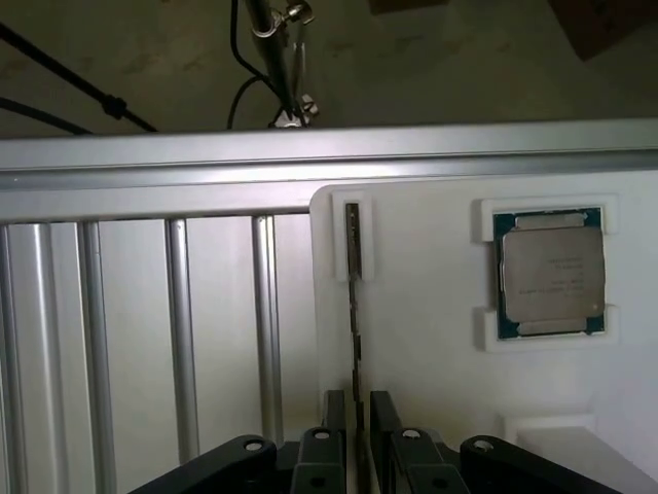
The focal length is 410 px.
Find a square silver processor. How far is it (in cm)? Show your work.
Pixel: (553, 267)
Endpoints: (502, 278), (603, 272)
Apparent size = √((603 − 502)² + (278 − 272)²) = 101 px
True size ≈ 4.2 cm
Distance = focal length × true size ÷ apparent size = 410 × 4.2 ÷ 101 = 17.0 cm
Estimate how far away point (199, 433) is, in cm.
18.5
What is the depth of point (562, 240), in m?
0.163
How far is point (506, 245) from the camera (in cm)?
16.3
